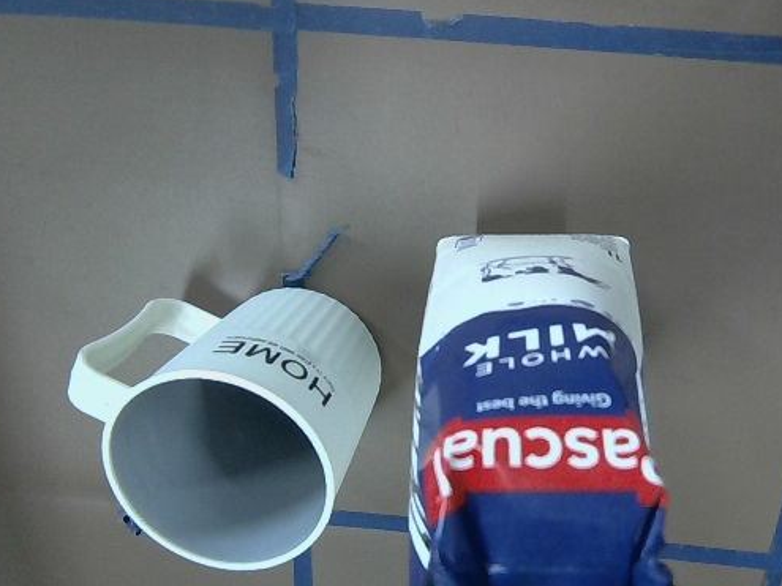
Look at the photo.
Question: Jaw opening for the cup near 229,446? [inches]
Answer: 4.1 in wide.

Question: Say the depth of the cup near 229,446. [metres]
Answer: Depth: 0.322 m.

